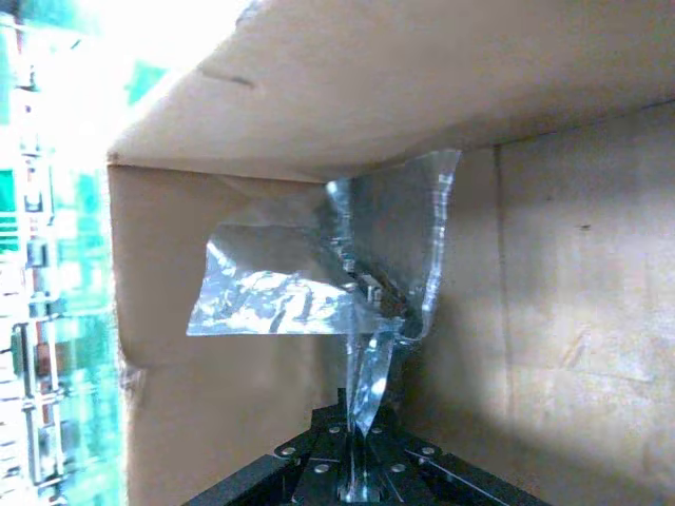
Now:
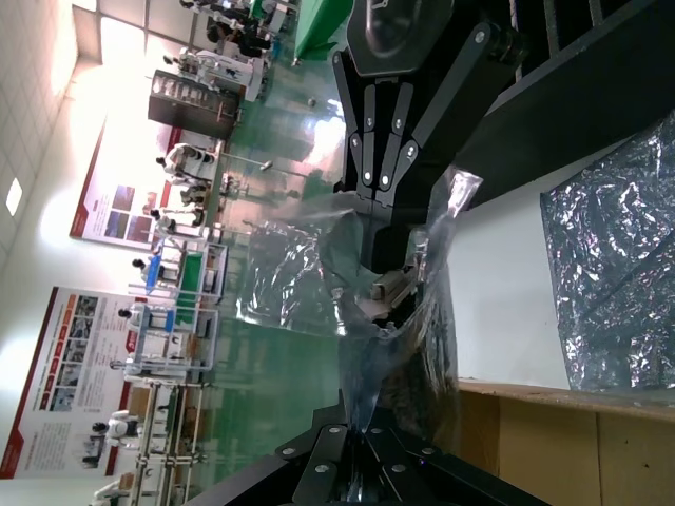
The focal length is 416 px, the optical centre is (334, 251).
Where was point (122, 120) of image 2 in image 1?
out of view
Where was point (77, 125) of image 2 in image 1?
out of view
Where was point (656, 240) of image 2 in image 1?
out of view
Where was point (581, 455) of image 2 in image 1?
[472, 244]
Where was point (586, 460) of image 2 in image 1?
[481, 248]
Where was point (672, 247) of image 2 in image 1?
out of view
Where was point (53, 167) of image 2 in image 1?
out of view
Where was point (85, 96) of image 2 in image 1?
out of view
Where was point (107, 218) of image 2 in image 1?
out of view
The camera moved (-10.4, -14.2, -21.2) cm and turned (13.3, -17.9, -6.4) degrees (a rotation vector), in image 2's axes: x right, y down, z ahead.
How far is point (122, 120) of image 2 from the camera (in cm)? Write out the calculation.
In image 1: out of view, so can't triangulate
Depth by eye ≈ 677.9 cm
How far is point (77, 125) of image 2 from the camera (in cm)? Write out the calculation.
In image 1: out of view, so can't triangulate
Depth by eye ≈ 656.6 cm
